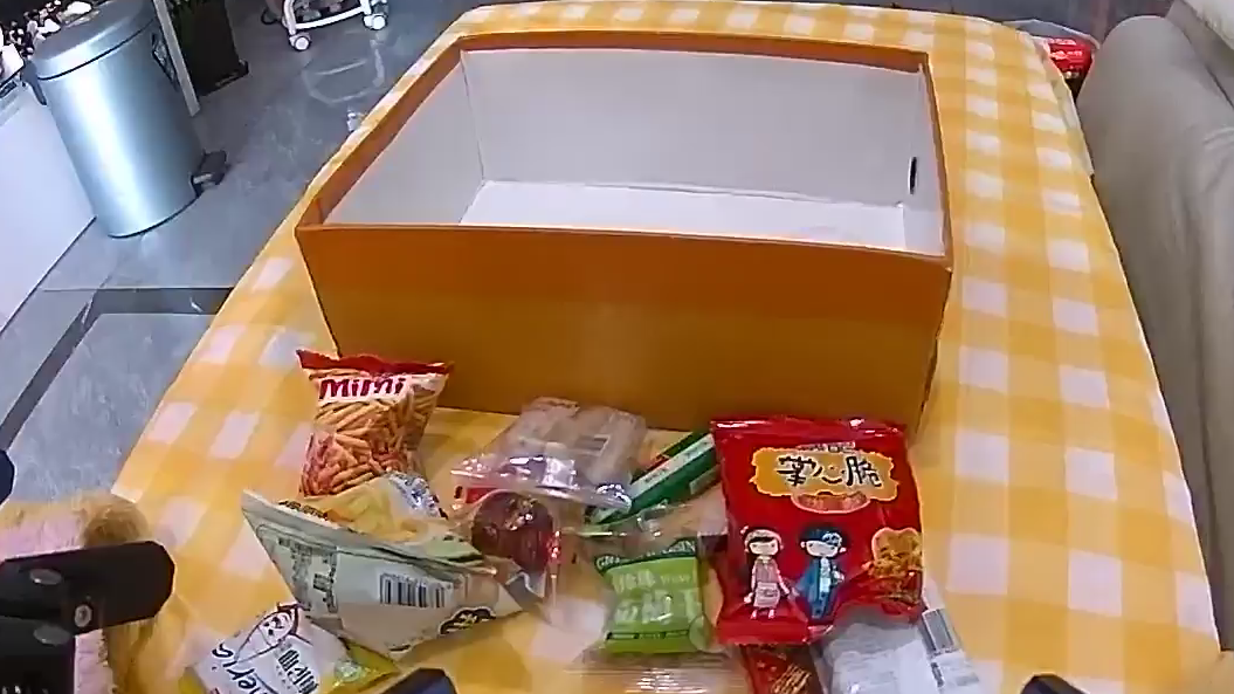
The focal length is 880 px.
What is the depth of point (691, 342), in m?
0.386
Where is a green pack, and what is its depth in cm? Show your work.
Pixel: (659, 616)
Endpoints: (642, 554), (657, 653)
Apparent size = sqrt((657 - 642)^2 + (653 - 554)^2) = 100 px
Actual size: about 3.9 cm
Depth = focal length * actual size / apparent size = 880 * 3.9 / 100 = 34.3 cm
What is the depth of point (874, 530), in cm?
35.6
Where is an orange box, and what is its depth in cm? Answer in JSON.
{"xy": [659, 252], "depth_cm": 34.9}
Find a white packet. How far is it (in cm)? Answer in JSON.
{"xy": [905, 689], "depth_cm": 33.7}
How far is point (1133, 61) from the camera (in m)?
0.863
